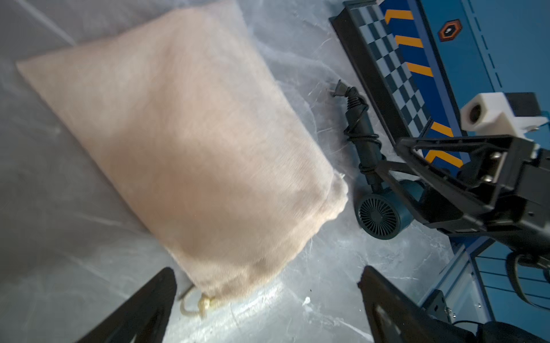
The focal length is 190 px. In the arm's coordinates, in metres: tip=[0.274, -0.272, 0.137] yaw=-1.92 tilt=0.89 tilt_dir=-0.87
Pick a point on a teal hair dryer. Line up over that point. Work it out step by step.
Teal hair dryer: at (383, 214)
Spot straight below the gripper: (226, 259)
Offset right in the picture ≈ 0.242 m
Offset up in the picture ≈ 0.037 m
Picture right, in the arm's axes = (cos(yaw), sin(yaw)) = (cos(-1.92), sin(-1.92)) = (-0.342, -0.940)
Picture up, in the arm's axes = (-sin(yaw), cos(yaw)) = (0.940, -0.342)
Move = offset right × picture right + offset up × picture up = 0.242 × (-0.342, -0.940) + 0.037 × (0.940, -0.342) = (-0.048, -0.240) m
New position = tip + move = (0.274, -0.272) + (-0.048, -0.240) = (0.226, -0.512) m
Distance to move = √((-0.048)² + (-0.240)²) = 0.245 m
Lined up before the move (within 0.02 m)? 0.245 ≥ 0.02, so no
